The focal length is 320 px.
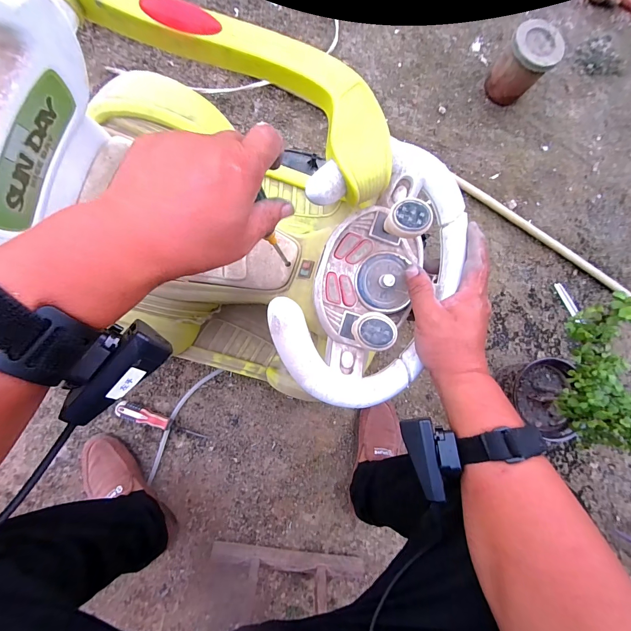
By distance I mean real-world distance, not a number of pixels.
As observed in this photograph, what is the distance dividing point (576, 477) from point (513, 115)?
3.076ft

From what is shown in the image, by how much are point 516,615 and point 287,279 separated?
15.74 inches

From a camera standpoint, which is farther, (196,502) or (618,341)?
(618,341)

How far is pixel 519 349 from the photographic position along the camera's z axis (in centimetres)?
79.7

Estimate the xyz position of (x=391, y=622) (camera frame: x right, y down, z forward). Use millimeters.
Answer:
(75, 301, 311)

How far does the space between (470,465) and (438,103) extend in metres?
0.901

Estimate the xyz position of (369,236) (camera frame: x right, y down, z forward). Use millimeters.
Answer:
(59, -86, 343)

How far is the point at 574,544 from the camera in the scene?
216 mm

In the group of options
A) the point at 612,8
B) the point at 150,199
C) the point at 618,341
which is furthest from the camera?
the point at 612,8

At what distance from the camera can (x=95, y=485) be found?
0.615m

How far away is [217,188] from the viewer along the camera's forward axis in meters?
0.195

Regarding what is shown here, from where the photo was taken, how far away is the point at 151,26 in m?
0.314

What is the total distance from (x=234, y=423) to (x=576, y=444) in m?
0.826

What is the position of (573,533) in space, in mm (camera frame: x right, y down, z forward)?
(181, 153, 222)

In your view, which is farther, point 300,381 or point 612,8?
point 612,8

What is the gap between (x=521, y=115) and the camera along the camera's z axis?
0.849 m

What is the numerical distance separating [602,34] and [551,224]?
602mm

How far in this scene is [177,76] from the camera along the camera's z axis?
751 millimetres

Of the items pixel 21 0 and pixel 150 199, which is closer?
pixel 150 199

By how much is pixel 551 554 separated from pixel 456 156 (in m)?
0.870

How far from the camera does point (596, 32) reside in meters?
0.902

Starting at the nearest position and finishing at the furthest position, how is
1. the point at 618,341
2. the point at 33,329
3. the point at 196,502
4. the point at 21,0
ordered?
the point at 33,329, the point at 21,0, the point at 196,502, the point at 618,341

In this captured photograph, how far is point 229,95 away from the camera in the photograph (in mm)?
752
